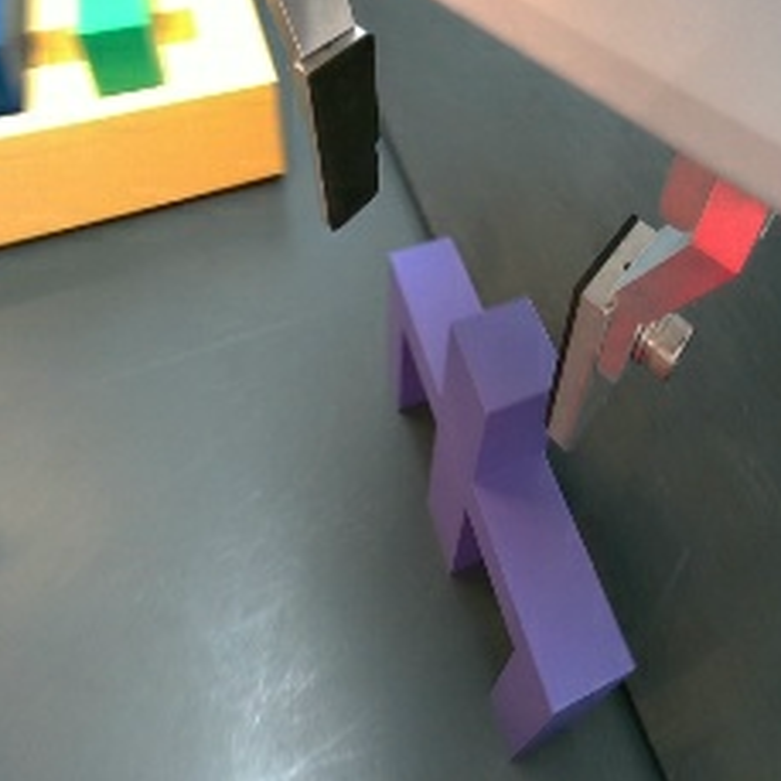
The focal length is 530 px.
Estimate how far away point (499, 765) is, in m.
0.214
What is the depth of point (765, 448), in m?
0.201
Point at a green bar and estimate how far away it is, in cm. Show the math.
Location: (117, 25)
Endpoints: (80, 35), (150, 24)
Apparent size = √((150 − 80)² + (35 − 24)²) = 71 px
Physical size ≈ 3.5 cm
Depth = focal length × physical size / apparent size = 530 × 3.5 / 71 = 26.1 cm
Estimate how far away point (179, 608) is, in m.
0.231
